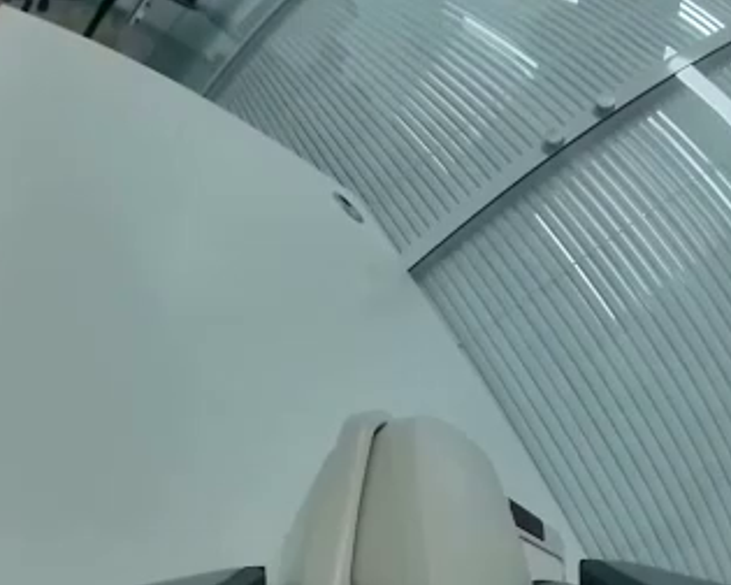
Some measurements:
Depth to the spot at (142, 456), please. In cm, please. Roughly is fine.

11 centimetres

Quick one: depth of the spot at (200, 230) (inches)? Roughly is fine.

10 inches

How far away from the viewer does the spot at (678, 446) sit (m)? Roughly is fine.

0.35 metres

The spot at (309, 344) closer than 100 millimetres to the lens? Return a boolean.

False

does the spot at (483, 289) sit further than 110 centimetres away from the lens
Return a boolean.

False

